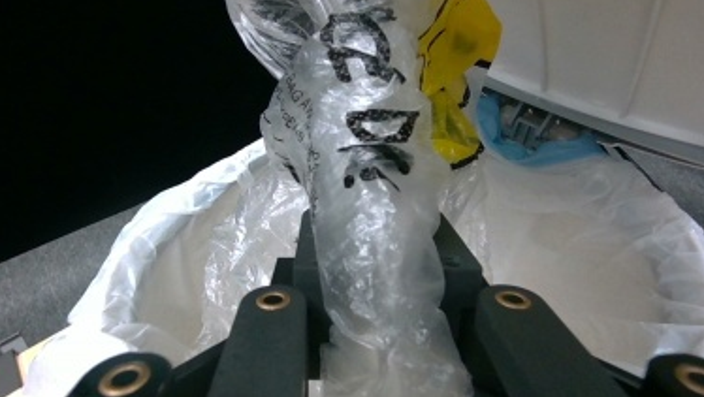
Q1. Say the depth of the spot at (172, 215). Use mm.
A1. 169mm

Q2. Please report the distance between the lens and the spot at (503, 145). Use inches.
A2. 7.8in

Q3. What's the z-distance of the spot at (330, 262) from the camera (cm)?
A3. 7.8cm

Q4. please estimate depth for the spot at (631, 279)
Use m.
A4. 0.170m

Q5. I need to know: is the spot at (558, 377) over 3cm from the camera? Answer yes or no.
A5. yes

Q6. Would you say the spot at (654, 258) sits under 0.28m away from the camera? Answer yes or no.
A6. yes

